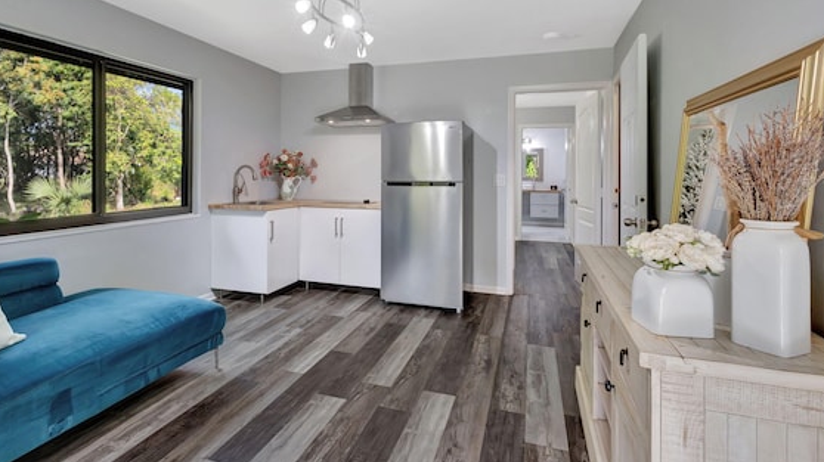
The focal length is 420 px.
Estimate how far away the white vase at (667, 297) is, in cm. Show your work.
Endpoints: (630, 302), (714, 302)
Actual span: about 21.0 cm
Span in the image = 714 - 630 = 84 px
Distance from the camera = focal length * actual span / span in the image = 420 * 21.0 / 84 = 105.0 cm
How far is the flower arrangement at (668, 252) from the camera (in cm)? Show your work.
Endpoints: (626, 241), (725, 252)
Actual span: about 26.0 cm
Span in the image = sqrt((725 - 626)^2 + (252 - 241)^2) = 100 px
Distance from the camera = focal length * actual span / span in the image = 420 * 26.0 / 100 = 109.2 cm
